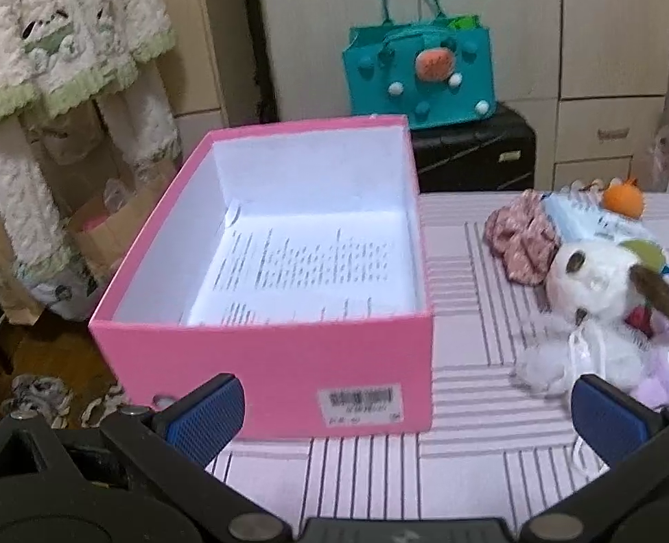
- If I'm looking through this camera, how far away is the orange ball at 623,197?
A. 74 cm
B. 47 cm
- B.
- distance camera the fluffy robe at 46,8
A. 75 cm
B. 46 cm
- A.
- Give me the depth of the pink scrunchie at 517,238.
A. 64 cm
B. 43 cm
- B.
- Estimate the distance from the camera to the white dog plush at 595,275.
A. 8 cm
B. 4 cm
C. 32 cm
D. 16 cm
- C.
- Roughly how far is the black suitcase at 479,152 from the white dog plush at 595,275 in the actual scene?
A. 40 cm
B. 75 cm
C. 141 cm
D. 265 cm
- B.
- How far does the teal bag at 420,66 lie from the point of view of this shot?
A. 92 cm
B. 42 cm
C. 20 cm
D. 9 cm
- A.
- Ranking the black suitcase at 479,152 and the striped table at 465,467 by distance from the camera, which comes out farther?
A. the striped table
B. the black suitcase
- B.
